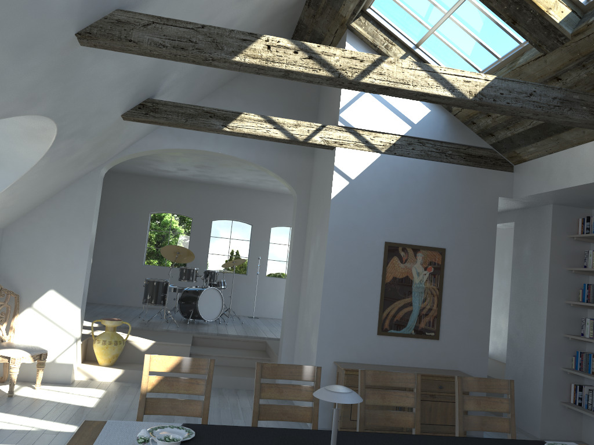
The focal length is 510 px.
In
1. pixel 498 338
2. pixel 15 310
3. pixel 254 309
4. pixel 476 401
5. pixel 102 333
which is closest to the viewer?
pixel 476 401

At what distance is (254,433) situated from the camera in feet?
9.28

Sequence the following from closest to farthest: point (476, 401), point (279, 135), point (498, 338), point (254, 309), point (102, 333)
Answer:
point (476, 401)
point (279, 135)
point (102, 333)
point (498, 338)
point (254, 309)

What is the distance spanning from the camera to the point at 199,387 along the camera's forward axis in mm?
3445

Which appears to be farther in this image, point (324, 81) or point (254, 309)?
point (254, 309)

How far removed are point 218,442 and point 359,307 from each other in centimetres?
328

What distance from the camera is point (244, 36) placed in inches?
146

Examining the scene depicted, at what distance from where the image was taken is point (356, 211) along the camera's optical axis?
580 centimetres

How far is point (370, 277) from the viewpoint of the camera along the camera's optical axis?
18.9ft

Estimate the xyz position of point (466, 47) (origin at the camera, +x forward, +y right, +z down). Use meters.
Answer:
(5.41, 1.78, -1.84)

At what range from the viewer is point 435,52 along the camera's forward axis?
229 inches

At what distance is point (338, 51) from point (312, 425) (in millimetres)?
2678

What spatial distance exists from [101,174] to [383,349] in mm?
4134

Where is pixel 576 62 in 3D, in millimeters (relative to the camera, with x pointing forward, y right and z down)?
(4251, 2313, -1321)

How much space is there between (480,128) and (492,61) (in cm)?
86

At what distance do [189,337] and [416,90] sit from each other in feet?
18.0

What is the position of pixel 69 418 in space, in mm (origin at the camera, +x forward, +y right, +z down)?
(5049, -2229, 1922)

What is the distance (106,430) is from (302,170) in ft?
15.9

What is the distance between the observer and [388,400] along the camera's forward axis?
3.69 m

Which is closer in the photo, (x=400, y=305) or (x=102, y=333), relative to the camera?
(x=400, y=305)

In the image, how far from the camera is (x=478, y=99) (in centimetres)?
399

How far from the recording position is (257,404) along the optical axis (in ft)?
11.4

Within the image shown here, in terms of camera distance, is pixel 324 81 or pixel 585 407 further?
pixel 585 407
